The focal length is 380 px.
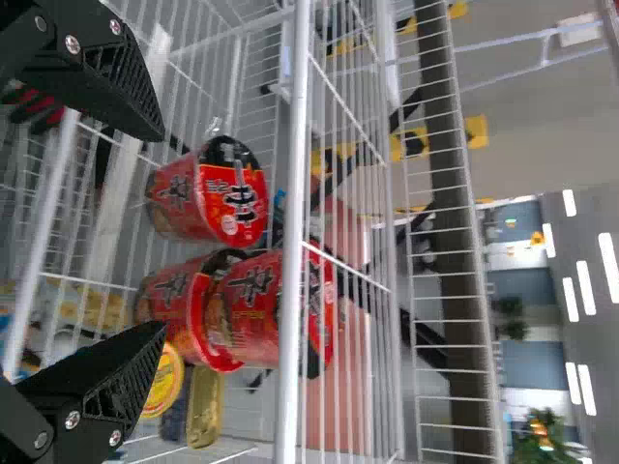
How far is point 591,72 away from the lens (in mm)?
1348

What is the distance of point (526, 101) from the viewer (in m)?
1.430

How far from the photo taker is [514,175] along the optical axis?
5.704 feet

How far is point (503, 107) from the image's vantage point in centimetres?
146.7

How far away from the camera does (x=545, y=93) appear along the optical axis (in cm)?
140.2

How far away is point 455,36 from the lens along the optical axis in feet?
5.458

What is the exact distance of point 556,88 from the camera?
4.559 ft

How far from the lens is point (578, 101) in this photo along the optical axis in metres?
1.347
